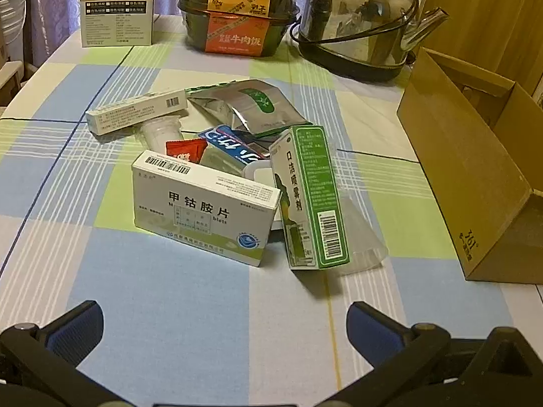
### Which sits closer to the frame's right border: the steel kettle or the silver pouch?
the steel kettle

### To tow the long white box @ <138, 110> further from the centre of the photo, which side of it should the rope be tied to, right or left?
left

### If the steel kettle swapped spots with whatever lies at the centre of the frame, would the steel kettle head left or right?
left

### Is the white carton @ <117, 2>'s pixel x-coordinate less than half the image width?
yes

